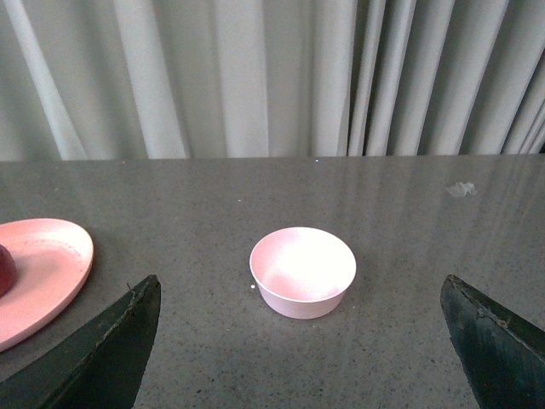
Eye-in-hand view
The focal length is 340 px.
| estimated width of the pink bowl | 4.6 inches |
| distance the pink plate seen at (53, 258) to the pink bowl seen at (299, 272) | 13.0 inches |
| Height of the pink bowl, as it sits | 1.7 inches |
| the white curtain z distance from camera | 25.5 inches |
